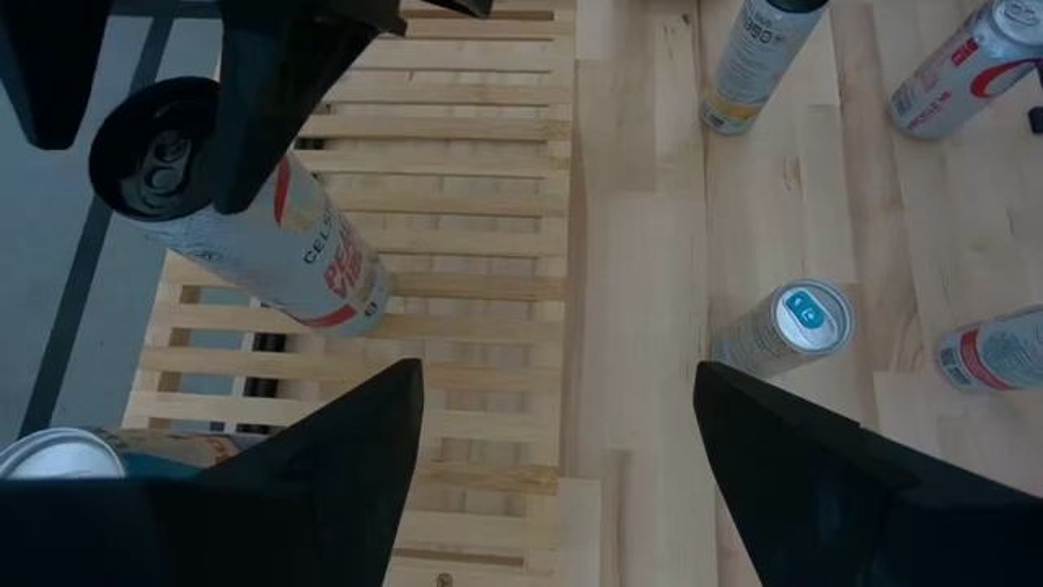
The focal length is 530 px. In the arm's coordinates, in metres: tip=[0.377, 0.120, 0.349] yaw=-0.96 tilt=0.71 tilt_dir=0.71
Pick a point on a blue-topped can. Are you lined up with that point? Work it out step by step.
Blue-topped can: pixel (799, 326)
Where the gripper would land if lowered straight down: (576, 469)
Offset right in the image ≈ 0.145 m
Offset up in the image ≈ 0.080 m
Image right, in the arm's axes = (cos(yaw), sin(yaw)) = (cos(-0.96), sin(-0.96)) = (0.574, -0.819)
Image up, in the arm's axes = (-sin(yaw), cos(yaw)) = (0.819, 0.574)
Move = offset right · image right + offset up · image up = 0.145 · (0.574, -0.819) + 0.080 · (0.819, 0.574) = (0.149, -0.073) m
Goal = tip + move = (0.377, 0.120) + (0.149, -0.073) = (0.526, 0.047) m
Distance to move = √(0.149² + (-0.073)²) = 0.166 m
Lined up (within 0.02 m)? 0.166 ≥ 0.02, so no
